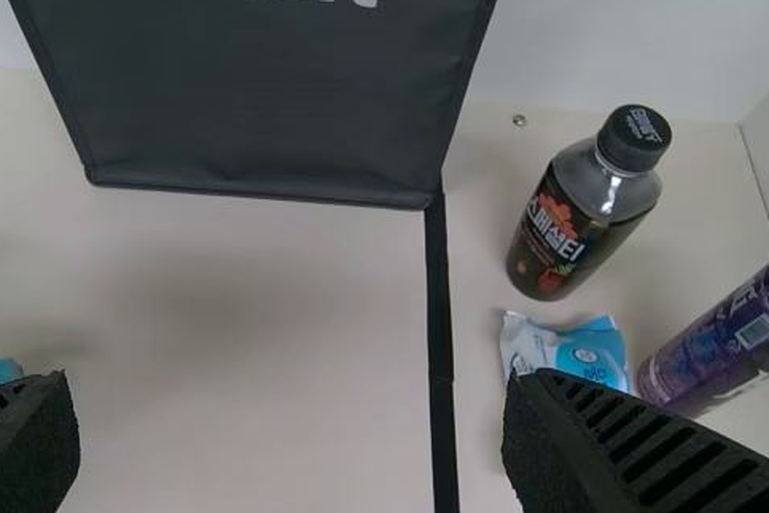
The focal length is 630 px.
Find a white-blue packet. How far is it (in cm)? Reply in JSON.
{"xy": [573, 351], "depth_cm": 42.9}
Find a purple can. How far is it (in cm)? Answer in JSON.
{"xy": [741, 341], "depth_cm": 37.9}
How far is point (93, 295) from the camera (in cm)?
48.5
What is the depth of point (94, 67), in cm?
42.5
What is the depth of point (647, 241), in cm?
54.7
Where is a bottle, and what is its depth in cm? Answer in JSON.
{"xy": [586, 204], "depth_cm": 40.8}
